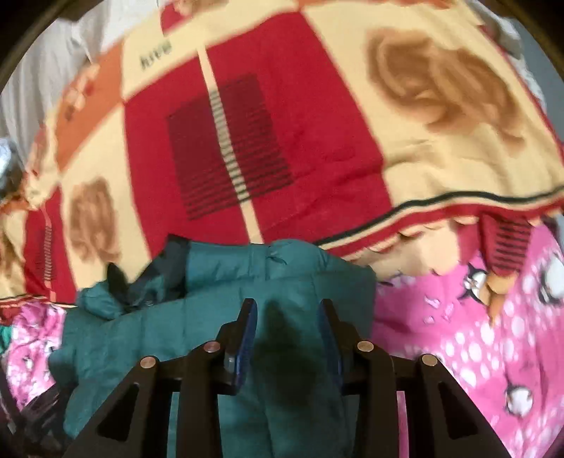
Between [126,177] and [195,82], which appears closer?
[195,82]

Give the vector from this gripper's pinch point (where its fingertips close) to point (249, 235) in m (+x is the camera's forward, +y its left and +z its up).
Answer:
(0.090, 0.036, 0.051)

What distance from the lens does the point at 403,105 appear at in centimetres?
15.5

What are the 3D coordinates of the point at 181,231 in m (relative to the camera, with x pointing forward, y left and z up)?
(0.227, 0.116, 0.021)

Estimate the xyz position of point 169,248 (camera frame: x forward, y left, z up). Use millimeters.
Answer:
(205, 120, 1)

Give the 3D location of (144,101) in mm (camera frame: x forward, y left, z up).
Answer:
(195, 187, 199)

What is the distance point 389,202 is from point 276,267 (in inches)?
4.57

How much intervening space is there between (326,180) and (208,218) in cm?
12.6

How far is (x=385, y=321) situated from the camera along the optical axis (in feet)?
0.577

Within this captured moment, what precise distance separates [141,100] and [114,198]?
0.142 metres

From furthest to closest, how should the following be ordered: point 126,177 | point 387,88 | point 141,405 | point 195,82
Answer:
point 126,177, point 195,82, point 387,88, point 141,405

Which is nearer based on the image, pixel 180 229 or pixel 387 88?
pixel 387 88

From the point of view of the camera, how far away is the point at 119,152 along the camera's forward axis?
21.5cm

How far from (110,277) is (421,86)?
17.72 inches

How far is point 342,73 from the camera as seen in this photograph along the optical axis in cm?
15.9

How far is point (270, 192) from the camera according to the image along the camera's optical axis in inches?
7.98

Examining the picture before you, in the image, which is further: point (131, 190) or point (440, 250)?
point (131, 190)

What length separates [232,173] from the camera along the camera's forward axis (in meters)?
0.203

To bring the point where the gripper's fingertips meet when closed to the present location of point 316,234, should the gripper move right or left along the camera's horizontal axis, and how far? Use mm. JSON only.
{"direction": "right", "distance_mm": 29}

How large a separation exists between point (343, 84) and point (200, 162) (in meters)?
0.168

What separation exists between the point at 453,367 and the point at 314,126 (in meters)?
0.257

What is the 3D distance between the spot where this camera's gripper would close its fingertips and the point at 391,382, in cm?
8.2

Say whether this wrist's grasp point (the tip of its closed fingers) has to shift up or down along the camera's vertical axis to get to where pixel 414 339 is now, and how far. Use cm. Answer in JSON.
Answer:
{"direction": "down", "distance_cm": 4.4}

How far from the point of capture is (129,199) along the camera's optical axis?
22.6cm

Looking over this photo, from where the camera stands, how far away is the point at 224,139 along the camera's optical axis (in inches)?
7.71

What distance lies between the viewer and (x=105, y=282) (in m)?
0.244

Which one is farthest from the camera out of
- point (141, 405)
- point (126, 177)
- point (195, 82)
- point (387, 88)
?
point (126, 177)
